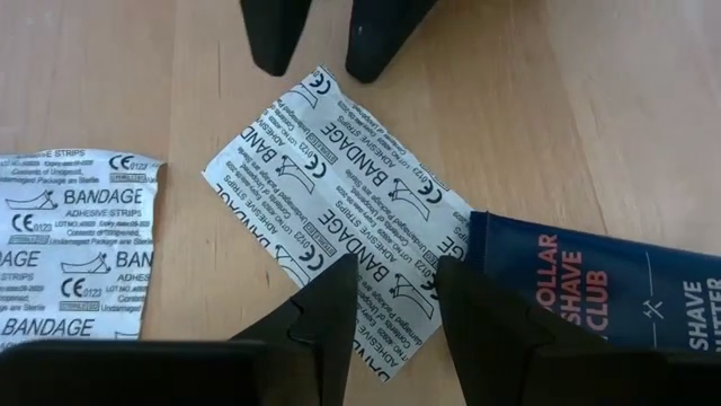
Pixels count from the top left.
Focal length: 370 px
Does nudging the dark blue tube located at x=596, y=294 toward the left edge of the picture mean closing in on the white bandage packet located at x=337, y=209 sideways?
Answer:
yes
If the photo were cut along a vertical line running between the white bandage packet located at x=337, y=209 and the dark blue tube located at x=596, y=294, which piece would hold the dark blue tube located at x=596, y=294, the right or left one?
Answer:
right
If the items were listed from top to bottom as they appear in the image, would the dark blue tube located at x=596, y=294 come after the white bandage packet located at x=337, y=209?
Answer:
yes
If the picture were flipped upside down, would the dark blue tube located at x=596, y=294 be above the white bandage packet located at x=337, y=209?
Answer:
yes
